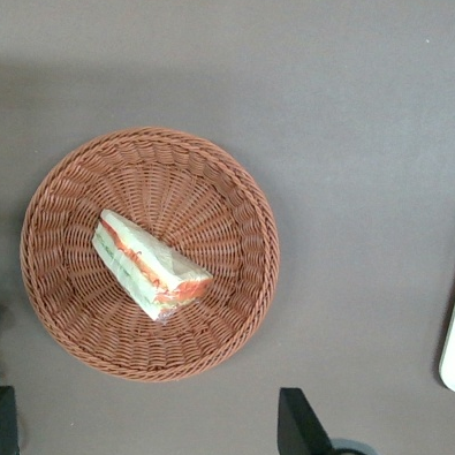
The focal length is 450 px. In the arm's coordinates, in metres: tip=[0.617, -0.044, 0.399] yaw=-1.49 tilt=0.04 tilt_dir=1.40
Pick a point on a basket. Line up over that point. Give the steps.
Basket: at (60, 315)
Going straight down, the gripper lands at: (185, 246)
Gap right in the image: about -0.151 m
Gap up in the image: about -0.080 m
Image right, in the arm's axes = (cos(yaw), sin(yaw)) = (cos(-1.49), sin(-1.49)) = (0.081, -0.997)
Image up, in the arm's axes = (-sin(yaw), cos(yaw)) = (0.997, 0.081)
Move = gap right * image right + gap up * image up = -0.151 * (0.081, -0.997) + (-0.080) * (0.997, 0.081) = (-0.092, 0.144) m
New position = tip + move = (0.617, -0.044) + (-0.092, 0.144) = (0.525, 0.100) m
Distance to move = sqrt((-0.092)^2 + 0.144^2) = 0.171 m
Lined up to begin with (within 0.02 m)? 0.171 >= 0.02, so no
